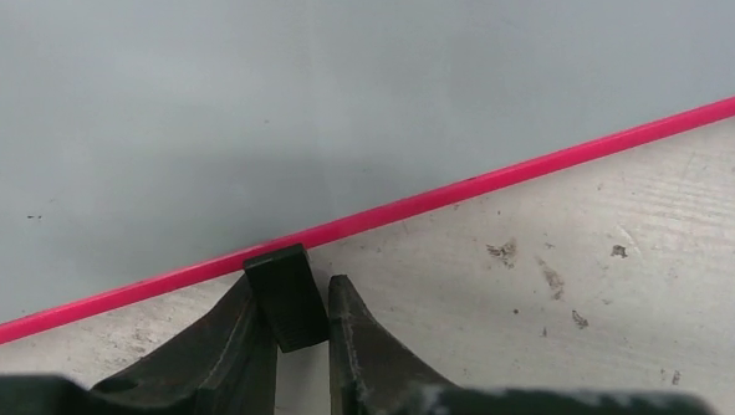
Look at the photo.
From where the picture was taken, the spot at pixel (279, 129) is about 0.149 metres away.
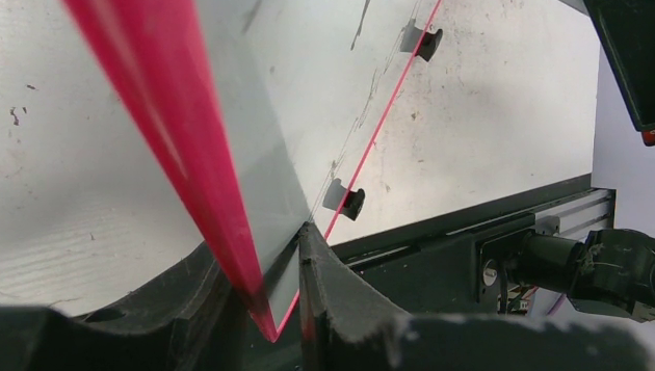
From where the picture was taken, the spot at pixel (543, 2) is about 0.548 metres away.
